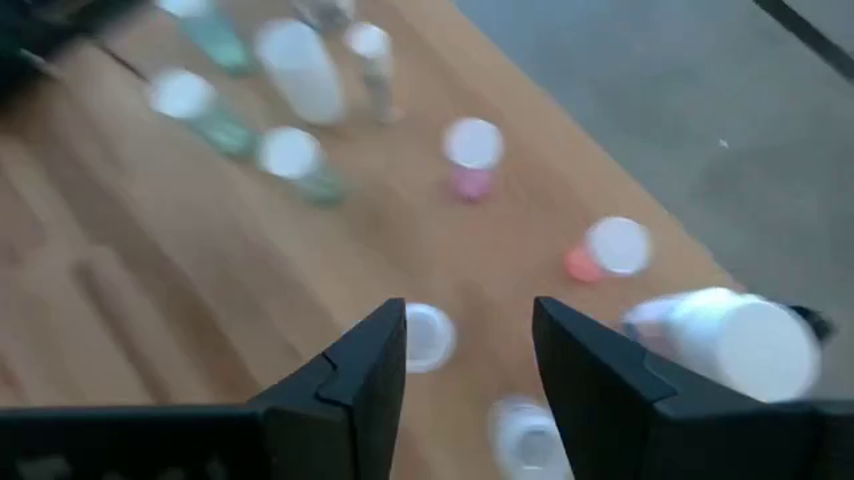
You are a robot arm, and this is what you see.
Q1. how far sideways is the tall white bottle at (291, 52) from the tool tip
A1. Close to 8.7cm left.

Q2. The white cap at (473, 135) within 20cm of the fingers' ends? (yes/no)
A2. yes

Q3. How much more forward travel do the fingers need to be level with the tall white bottle at (291, 52)?
A3. 15.0cm from the fingertips.

